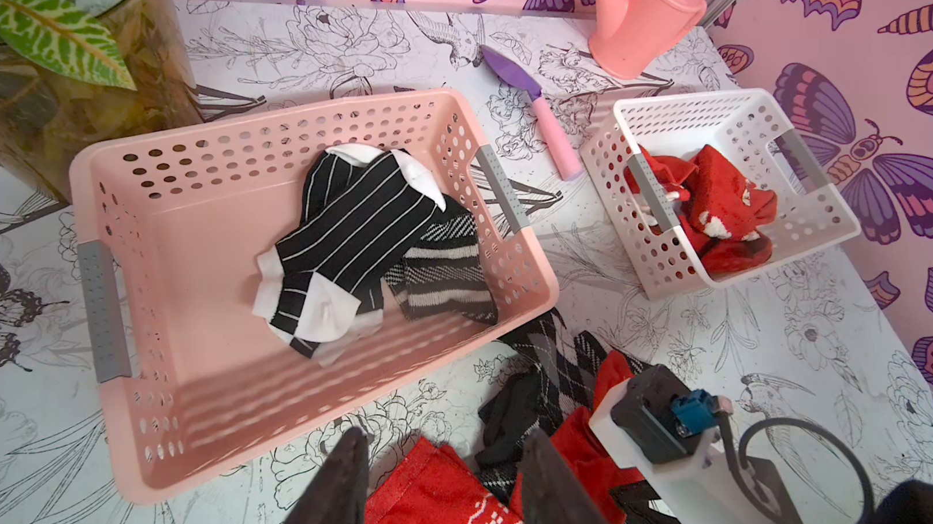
**To set a cup down right next to the pink basket located at (186, 199), which side of the image should it go on, right or left?**
Left.

**Judging by the camera image, is 'the gripper is not to the right of the pink handle located at (564, 156)' true or false?**
True.

